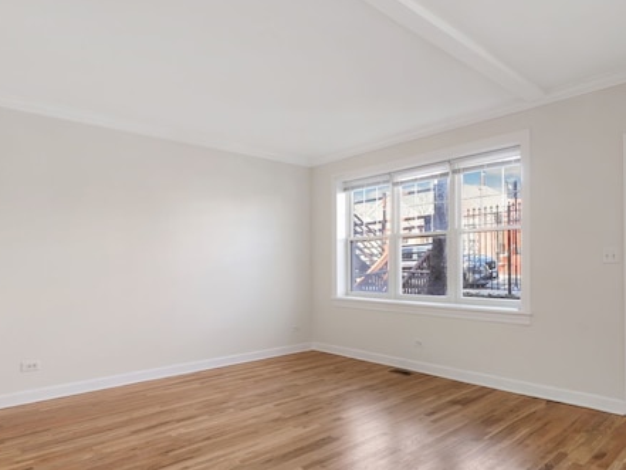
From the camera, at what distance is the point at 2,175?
4142mm

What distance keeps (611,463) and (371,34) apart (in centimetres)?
303

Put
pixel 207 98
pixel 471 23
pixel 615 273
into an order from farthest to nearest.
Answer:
pixel 207 98 > pixel 615 273 > pixel 471 23

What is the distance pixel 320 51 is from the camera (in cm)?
309

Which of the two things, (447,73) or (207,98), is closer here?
(447,73)

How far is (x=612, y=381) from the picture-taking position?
10.2ft

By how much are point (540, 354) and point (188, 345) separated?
3.71 m

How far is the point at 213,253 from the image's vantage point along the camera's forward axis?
5.30 m

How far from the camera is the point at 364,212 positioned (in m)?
5.74

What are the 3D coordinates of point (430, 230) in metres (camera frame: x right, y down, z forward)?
(1.36, -0.05, 4.84)

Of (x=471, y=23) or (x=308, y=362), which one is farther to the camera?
(x=308, y=362)

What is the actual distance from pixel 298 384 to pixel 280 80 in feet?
9.33

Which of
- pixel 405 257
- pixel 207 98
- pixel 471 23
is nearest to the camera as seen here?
pixel 471 23

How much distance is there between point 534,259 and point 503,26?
6.58 ft

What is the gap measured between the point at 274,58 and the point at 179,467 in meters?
2.78

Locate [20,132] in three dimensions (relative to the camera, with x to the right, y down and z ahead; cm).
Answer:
(-255, -89, 425)

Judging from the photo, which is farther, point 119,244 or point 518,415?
point 119,244

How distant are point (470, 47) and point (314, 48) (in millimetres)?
1049

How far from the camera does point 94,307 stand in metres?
4.49

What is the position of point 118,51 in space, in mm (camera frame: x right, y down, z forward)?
(-1311, -1249, 3254)

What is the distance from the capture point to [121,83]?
12.5 feet

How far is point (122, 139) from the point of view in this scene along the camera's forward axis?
4746 mm

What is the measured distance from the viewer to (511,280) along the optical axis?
13.2ft
